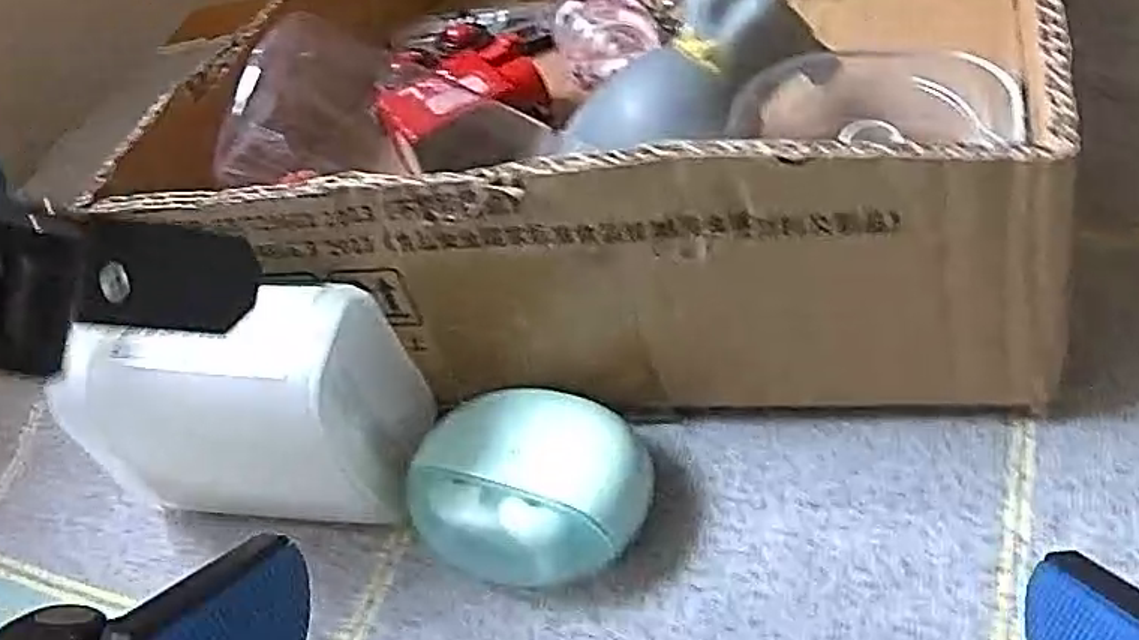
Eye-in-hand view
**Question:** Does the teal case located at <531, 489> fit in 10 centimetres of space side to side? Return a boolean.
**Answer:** true

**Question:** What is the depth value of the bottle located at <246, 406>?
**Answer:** 23.6 centimetres

